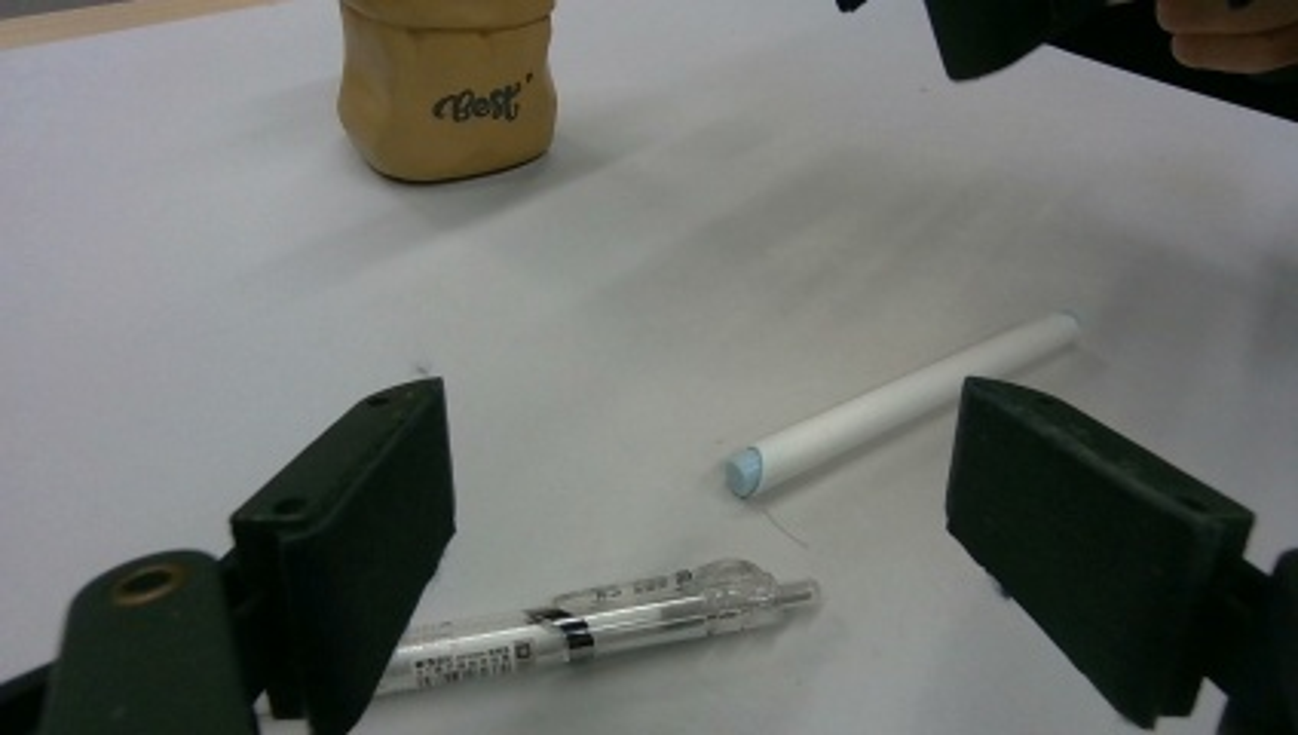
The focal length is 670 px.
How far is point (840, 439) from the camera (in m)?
0.184
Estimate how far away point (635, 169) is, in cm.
28.7
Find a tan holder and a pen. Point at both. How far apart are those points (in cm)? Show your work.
Tan holder: pixel (448, 102), depth ~ 23.6 cm
Pen: pixel (717, 598), depth ~ 14.8 cm
Difference across the image ~ 17.0 cm
Depth difference = 23.6 - 14.8 = 8.8 cm
Total distance = sqrt(difference across the image**2 + depth difference**2) = sqrt(17.0**2 + 8.8**2) = 19.1 cm
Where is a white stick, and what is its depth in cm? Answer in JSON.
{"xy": [922, 390], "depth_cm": 20.0}
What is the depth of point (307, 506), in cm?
6.5
